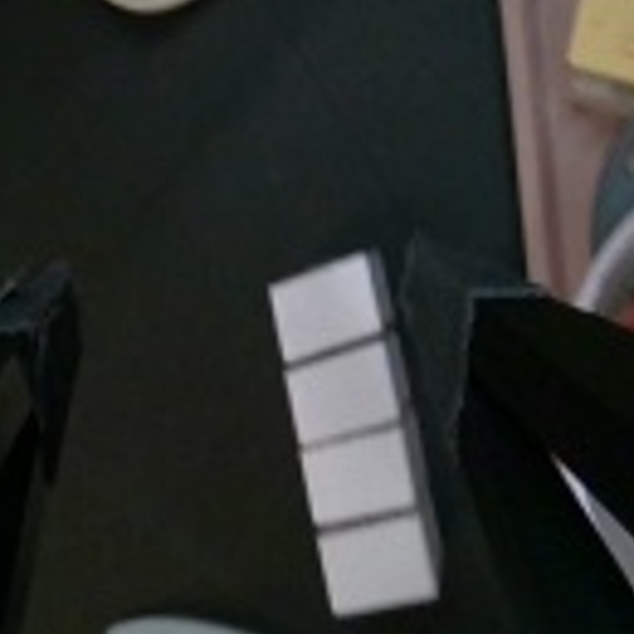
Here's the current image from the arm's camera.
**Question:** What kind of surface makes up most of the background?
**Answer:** Most of the background is a plain, very dark, nearly black surface.

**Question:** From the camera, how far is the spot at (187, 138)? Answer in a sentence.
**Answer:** The camera is 33.0 cm from the spot at (187, 138).

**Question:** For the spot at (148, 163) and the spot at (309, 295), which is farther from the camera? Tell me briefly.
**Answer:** The spot at (148, 163), I'd say.

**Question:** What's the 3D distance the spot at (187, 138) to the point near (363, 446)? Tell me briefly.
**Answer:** 12.6 cm

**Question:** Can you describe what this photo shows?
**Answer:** A row of four white, square-faced segments with dark lines between them lies on a dark surface, between two black gripper fingers. Parts of pale rounded objects show at the top and bottom edges. On the right, beyond the dark surface, there is a pinkish-brown area with a yellow object and some other partly visible items.

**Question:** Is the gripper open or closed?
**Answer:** It is open.

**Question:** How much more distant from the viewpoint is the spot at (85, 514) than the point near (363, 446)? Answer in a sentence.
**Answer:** My estimate is 6.2 cm.

